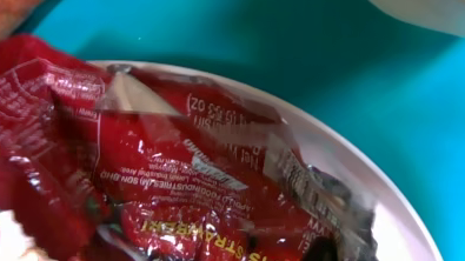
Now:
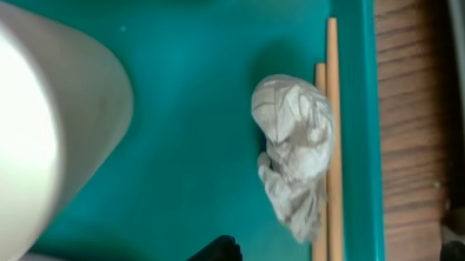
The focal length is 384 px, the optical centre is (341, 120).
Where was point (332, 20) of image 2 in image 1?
out of view
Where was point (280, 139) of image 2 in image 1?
out of view
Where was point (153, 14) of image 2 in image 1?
out of view
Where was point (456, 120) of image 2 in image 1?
out of view
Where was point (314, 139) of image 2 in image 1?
out of view
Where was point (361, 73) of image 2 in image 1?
out of view
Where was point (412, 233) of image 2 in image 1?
out of view
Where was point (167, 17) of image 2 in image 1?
out of view
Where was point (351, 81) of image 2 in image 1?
out of view
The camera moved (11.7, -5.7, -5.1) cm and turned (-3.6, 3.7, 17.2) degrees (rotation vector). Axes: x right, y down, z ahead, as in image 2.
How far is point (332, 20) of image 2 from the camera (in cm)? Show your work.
Match in image 1: out of view, so can't triangulate
Depth ≈ 17.2 cm
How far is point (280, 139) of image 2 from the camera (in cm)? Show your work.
Match in image 1: out of view, so can't triangulate
Depth ≈ 15.5 cm
